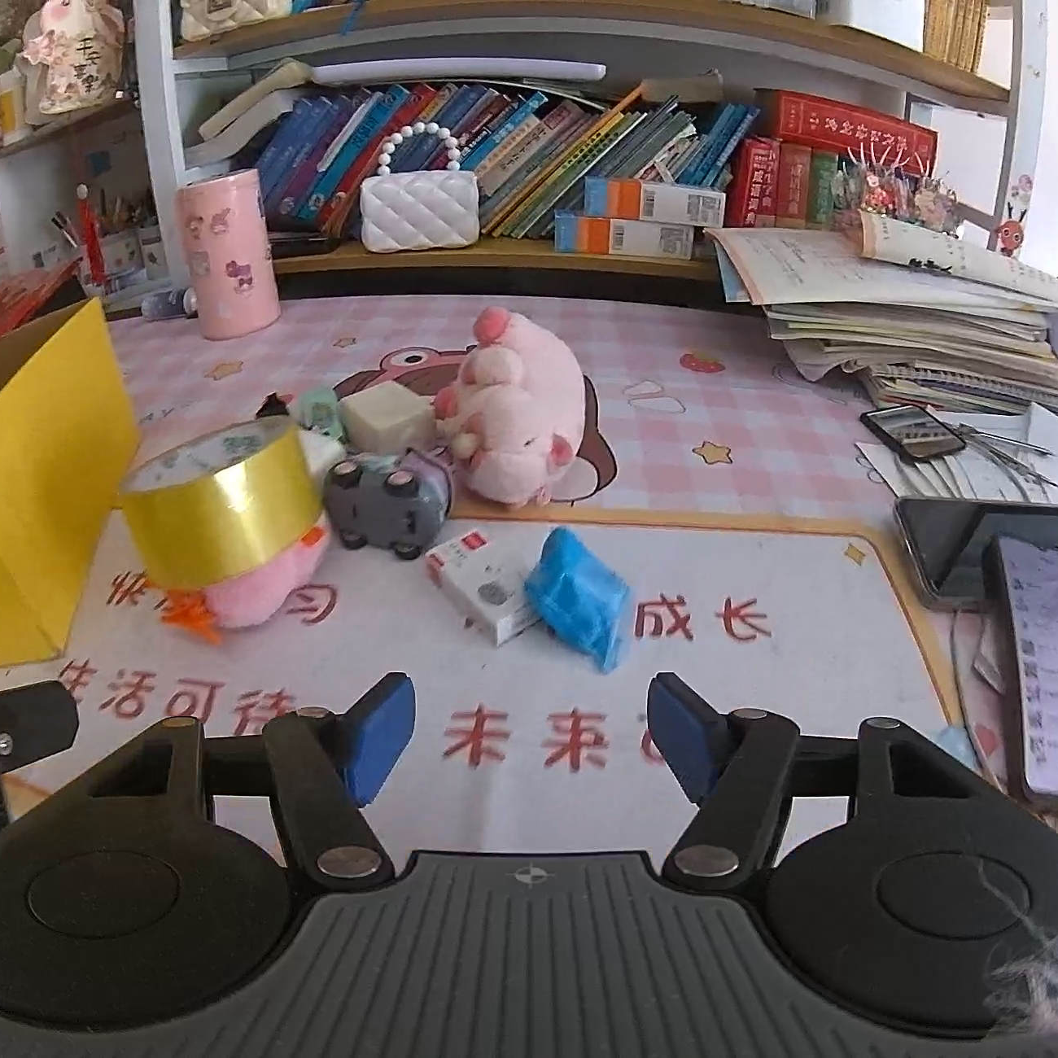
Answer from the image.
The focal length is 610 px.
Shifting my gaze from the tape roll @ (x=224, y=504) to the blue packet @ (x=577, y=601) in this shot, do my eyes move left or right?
right

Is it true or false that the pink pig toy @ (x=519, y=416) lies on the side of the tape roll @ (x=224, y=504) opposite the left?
true

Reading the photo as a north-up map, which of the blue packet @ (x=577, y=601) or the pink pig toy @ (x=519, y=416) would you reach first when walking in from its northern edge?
the pink pig toy

